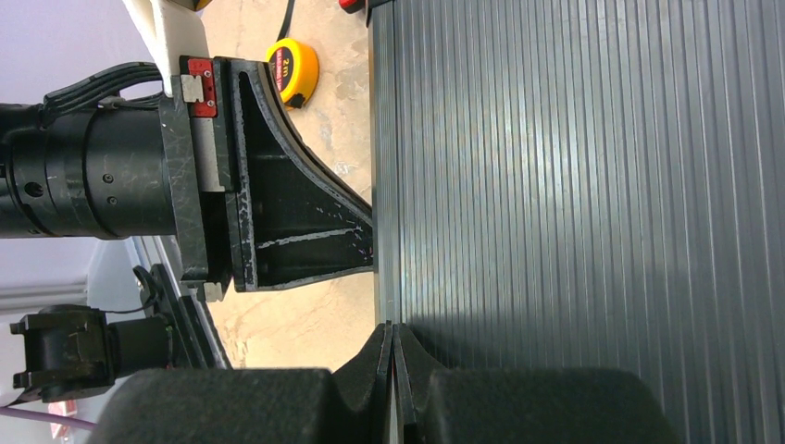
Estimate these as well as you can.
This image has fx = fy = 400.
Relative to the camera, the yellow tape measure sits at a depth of 330mm.
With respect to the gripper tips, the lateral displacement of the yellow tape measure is 83mm to the left.
